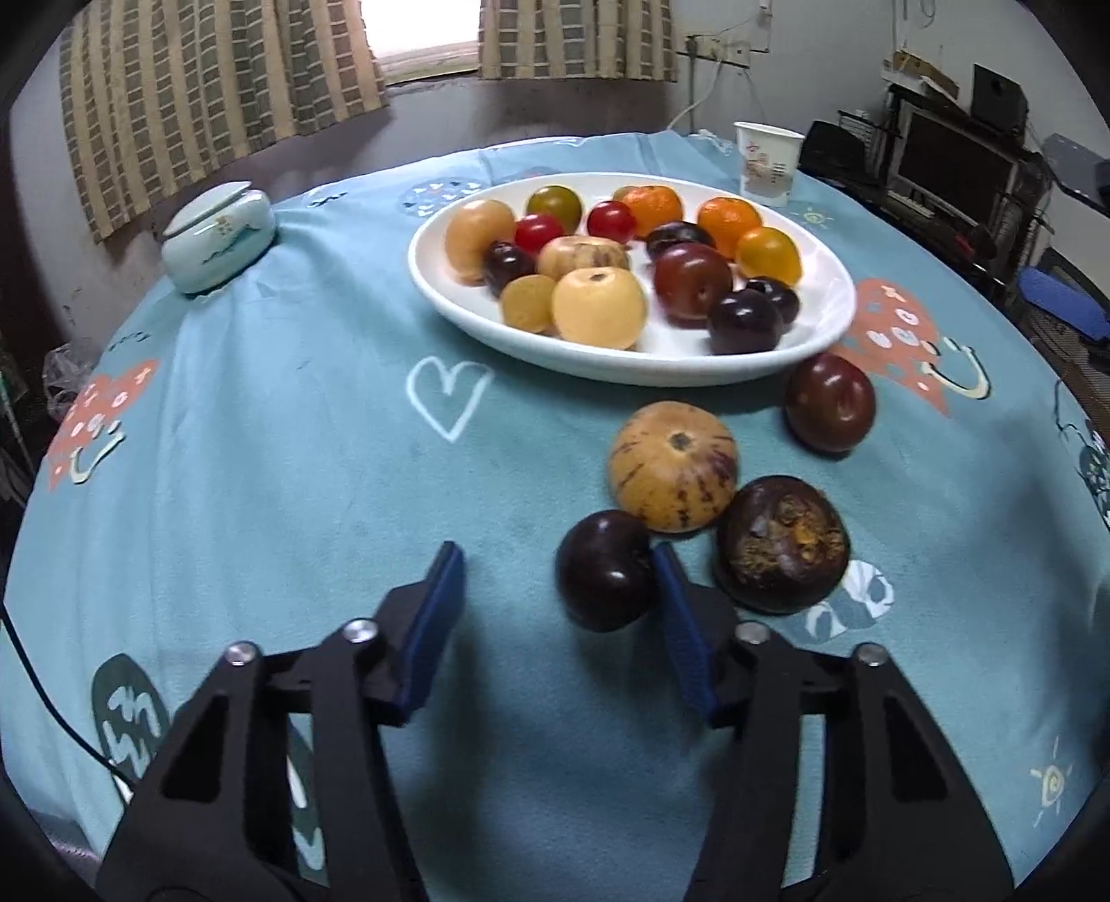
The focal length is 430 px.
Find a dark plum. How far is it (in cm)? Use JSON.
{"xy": [605, 569], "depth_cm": 10.6}
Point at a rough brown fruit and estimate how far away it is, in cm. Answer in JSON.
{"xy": [782, 554], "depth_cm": 10.4}
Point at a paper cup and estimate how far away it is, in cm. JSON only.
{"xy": [767, 164], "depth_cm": 31.4}
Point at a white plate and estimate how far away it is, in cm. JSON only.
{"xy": [625, 365], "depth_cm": 14.0}
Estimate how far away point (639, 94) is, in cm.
81.6
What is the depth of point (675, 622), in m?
0.090
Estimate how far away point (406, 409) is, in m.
0.176
